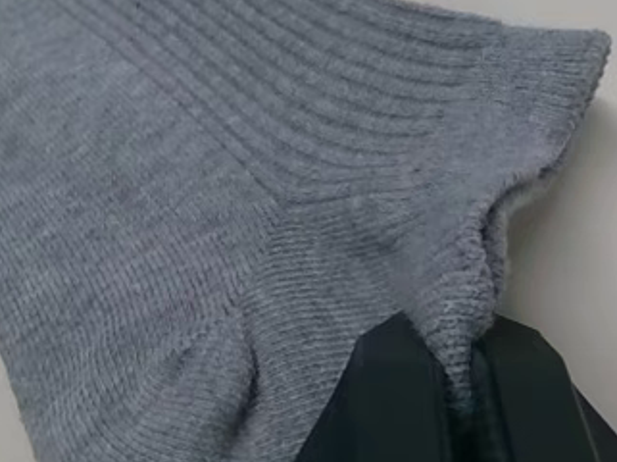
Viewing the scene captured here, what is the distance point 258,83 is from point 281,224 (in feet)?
0.088

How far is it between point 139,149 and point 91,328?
31 millimetres

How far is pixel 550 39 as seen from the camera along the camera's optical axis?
0.102 m

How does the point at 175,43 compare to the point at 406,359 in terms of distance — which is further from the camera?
the point at 175,43

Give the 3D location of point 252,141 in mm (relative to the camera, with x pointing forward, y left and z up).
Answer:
(118, 8, 14)

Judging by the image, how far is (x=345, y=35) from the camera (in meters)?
0.120

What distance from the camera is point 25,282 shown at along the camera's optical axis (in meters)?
0.113

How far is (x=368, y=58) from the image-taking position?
117mm

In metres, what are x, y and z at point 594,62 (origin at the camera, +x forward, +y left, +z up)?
(0.096, -0.038, 0.022)

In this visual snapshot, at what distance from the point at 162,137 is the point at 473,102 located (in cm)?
5.0

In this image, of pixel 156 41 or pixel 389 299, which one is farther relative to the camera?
pixel 156 41

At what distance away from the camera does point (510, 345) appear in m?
0.075

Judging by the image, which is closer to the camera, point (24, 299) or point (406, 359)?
point (406, 359)

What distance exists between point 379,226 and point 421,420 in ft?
0.126

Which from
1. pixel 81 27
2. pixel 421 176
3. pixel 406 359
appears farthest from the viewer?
pixel 81 27

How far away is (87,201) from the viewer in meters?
0.119

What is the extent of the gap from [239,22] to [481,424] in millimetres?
84

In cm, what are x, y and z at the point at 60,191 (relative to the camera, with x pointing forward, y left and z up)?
(12.1, 3.8, 0.6)

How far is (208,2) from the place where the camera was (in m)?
0.133

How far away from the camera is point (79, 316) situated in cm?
10.8

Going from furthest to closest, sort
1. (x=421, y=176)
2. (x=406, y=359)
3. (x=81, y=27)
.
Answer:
(x=81, y=27) > (x=421, y=176) > (x=406, y=359)

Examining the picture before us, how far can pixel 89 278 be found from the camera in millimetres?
111
